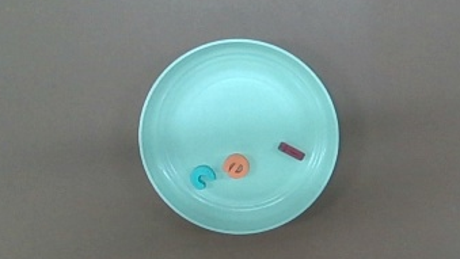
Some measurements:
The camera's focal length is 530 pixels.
The width across the green plate @ (238, 96) works out to 0.199m.
